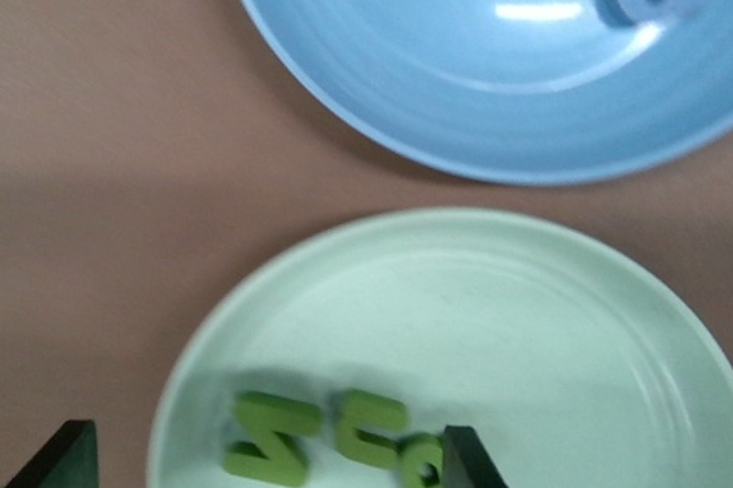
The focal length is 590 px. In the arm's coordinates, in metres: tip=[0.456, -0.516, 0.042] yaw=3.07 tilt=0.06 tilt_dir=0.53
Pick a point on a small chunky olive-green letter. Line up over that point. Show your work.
Small chunky olive-green letter: at (275, 459)
Spot straight below the gripper: (285, 389)
Gap right in the image ≈ -0.003 m
Gap up in the image ≈ -0.024 m
Image right, in the arm's axes = (cos(yaw), sin(yaw)) = (cos(3.07), sin(3.07)) = (-0.997, 0.072)
Image up, in the arm's axes = (-sin(yaw), cos(yaw)) = (-0.072, -0.997)
Move = gap right × image right + gap up × image up = -0.003 × (-0.997, 0.072) + (-0.024) × (-0.072, -0.997) = (0.005, 0.024) m
Target = tip + move = (0.456, -0.516) + (0.005, 0.024) = (0.461, -0.492) m
Distance to move = √(0.005² + 0.024²) = 0.025 m
Lined up before moving (within 0.02 m)? 0.025 ≥ 0.02, so no
